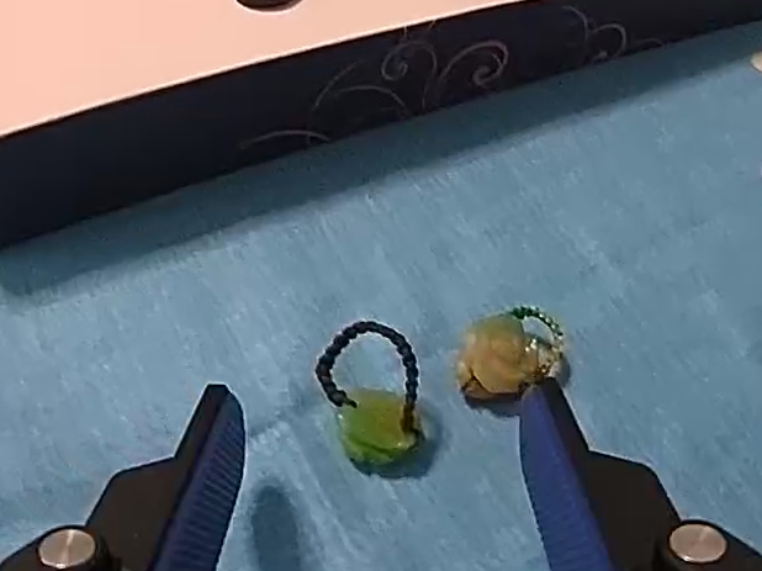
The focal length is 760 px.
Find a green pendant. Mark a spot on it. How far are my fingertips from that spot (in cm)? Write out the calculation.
Where the fingertips would meet: at (378, 406), depth ≈ 13.1 cm
Green pendant: at (374, 428), depth ≈ 13.7 cm
Forward = object depth − fingertip depth = 13.7 − 13.1 = 0.6 cm
Right of the fingertips ≈ -0.1 cm
Down from the fingertips ≈ 0.6 cm
Straight-line distance = √(forward² + right² + down²) = √(0.6² + (-0.1)² + 0.6²) = 0.9 cm
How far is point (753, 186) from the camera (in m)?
0.20
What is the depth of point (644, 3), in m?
0.22
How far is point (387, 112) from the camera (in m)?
0.20
